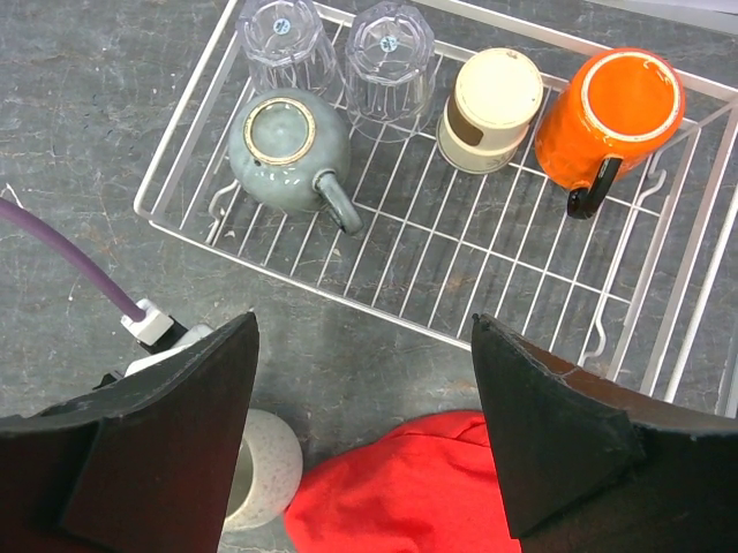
The tan cup located at (x=491, y=92): how long? Roughly is fine.
Answer:
106 mm
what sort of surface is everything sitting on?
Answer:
It's a dark grey surface with lighter scuffs and mottling.
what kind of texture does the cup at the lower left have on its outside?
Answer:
fine speckles
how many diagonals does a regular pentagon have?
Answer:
A regular pentagon has five diagonals.
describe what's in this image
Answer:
Looking down past two dark gripper fingers, there's a white wire rack holding upside-down mugs and clear glasses, with a red cloth, a speckled cup and a purple cable nearby on a grey surface.
What does the tan cup located at (x=491, y=92) measure across? Roughly is fine.
Answer:
64 mm
